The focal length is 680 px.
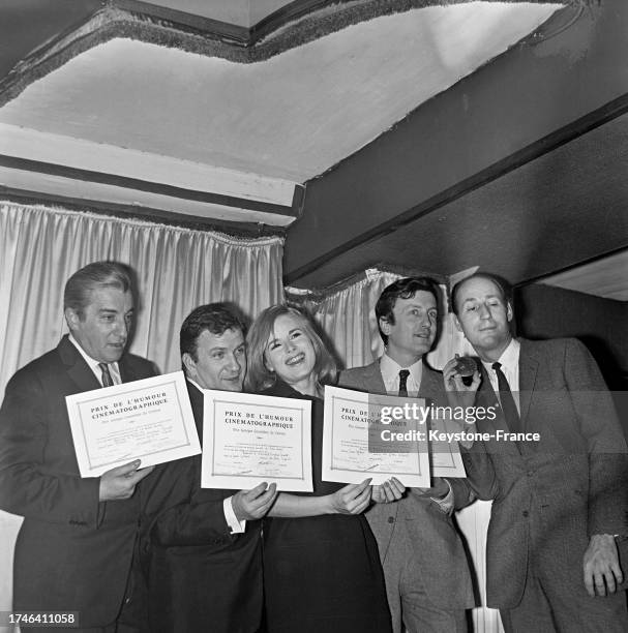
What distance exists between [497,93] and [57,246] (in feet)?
3.45

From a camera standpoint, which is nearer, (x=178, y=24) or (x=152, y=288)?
(x=178, y=24)

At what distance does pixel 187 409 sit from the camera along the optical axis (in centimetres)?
141

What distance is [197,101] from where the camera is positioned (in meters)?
1.62

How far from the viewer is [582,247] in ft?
5.70

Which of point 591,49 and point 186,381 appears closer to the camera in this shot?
point 591,49

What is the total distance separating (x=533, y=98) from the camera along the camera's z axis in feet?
4.37

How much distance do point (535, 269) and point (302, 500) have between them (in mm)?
864

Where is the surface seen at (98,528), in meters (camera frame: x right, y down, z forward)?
(-0.46, 0.45, 1.45)

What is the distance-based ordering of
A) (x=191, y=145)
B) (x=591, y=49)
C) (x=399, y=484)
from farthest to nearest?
(x=191, y=145), (x=399, y=484), (x=591, y=49)

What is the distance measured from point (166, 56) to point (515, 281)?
1.03 meters

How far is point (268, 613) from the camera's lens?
1.46m

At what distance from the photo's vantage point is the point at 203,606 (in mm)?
1441

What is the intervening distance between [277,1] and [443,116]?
46cm

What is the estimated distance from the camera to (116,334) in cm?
158

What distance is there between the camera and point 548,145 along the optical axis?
4.27ft

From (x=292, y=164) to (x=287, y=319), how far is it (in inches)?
17.8

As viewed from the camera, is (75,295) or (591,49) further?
(75,295)

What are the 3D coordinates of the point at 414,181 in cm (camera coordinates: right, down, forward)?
(24, -32, 163)

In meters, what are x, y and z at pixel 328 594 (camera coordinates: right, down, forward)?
(0.03, 0.59, 1.46)

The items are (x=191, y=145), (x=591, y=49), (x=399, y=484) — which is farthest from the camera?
(x=191, y=145)

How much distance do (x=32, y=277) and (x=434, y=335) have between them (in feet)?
3.28

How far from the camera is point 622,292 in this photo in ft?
5.66
